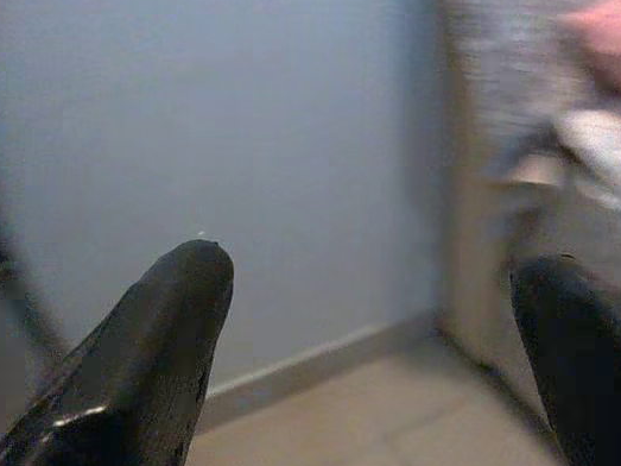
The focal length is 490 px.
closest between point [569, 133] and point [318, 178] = point [569, 133]
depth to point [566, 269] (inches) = 3
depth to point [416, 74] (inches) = 30
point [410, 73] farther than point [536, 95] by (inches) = 5
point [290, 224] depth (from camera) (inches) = 32
